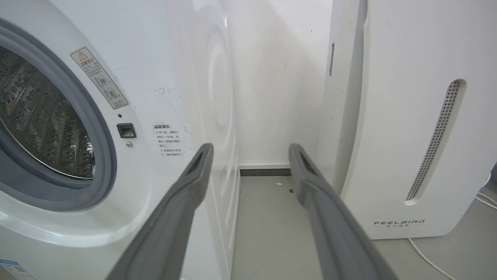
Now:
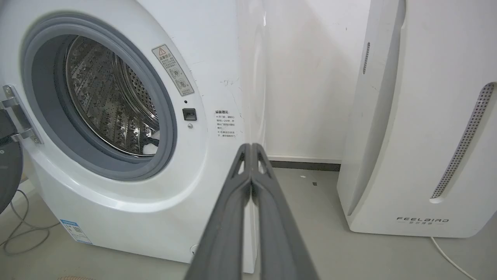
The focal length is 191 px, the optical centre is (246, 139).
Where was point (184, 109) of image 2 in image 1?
[119, 125]
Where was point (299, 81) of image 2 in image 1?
[268, 85]
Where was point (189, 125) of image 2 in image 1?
[127, 143]
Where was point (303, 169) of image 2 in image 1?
[278, 176]
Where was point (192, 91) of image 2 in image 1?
[126, 103]
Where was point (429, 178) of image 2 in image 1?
[402, 180]
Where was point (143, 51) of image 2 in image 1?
[60, 57]
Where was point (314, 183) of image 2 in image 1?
[291, 190]
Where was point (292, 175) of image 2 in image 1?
[268, 183]
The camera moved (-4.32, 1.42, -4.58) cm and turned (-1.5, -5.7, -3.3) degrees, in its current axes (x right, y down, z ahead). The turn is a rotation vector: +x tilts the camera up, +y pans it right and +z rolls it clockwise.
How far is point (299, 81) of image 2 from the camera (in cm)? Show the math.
Same point in image 1: (268, 85)
Lens distortion: small
Corrected for the turn = (268, 85) rotated by (1.5, 5.7, 3.3) degrees = (291, 81)
Shift in x = 291 - 299 = -8 px, too small to triangulate
Depth: about 75.1 cm
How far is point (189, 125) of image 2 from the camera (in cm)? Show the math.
Same point in image 1: (127, 143)
Lens distortion: small
Corrected for the turn = (127, 143) rotated by (1.5, 5.7, 3.3) degrees = (152, 132)
Shift in x = 152 - 189 = -37 px
Pixels from centre = 152 - 246 = -94 px
Depth = (focal length * move right - pixels from centre * move ahead) / shift = (191 * (-4.32) - (-94) * (-4.58)) / (-37) = (-825.12 - 430.52) / (-37) = -1255.64 / (-37) = 33.9 cm
